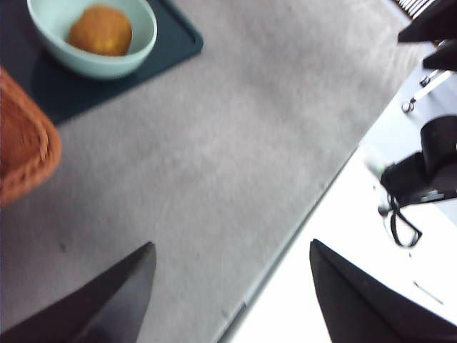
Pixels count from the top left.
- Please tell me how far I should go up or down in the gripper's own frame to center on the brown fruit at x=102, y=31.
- Up 8.8 centimetres.
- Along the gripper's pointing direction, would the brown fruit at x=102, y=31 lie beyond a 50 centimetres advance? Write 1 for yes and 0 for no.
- 0
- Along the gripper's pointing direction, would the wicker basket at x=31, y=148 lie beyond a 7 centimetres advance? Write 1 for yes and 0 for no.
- 1
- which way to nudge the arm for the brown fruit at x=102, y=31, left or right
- Left.
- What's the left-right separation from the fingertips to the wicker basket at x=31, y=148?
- Left 15.7 centimetres.
